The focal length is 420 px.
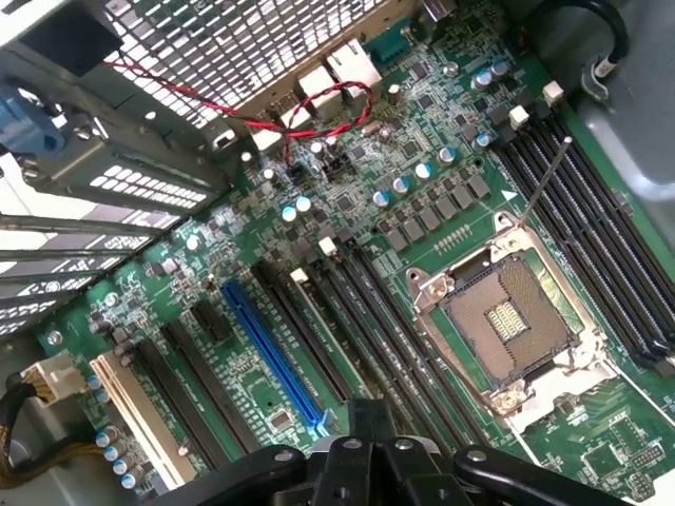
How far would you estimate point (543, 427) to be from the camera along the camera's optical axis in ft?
0.735

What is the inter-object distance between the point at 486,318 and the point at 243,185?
153mm

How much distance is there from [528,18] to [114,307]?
0.884ft

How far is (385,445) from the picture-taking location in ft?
0.330

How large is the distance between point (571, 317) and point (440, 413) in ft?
0.286

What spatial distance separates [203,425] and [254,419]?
29 millimetres

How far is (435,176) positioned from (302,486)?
175 mm

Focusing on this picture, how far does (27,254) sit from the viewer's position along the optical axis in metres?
0.161

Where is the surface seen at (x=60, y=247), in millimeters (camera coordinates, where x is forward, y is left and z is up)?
(174, 117, 5)

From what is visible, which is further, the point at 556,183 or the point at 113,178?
the point at 556,183

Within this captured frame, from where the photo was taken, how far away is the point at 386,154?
0.227 m

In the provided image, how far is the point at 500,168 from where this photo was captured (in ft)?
0.730

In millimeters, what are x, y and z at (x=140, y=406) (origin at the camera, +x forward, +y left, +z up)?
(227, 108, -82)

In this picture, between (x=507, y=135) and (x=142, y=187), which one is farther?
(x=507, y=135)

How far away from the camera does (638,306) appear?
218 mm

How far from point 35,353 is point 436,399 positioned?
0.231 metres

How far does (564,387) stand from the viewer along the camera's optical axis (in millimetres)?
212

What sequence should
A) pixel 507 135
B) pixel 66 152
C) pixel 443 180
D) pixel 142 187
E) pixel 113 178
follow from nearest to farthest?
pixel 66 152, pixel 113 178, pixel 142 187, pixel 507 135, pixel 443 180

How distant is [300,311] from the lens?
23.1 cm

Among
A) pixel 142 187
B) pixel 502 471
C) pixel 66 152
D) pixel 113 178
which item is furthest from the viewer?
pixel 142 187

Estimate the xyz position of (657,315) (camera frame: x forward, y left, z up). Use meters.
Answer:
(0.213, -0.167, -0.030)

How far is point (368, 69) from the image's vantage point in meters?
0.197

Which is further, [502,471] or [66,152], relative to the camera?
[66,152]
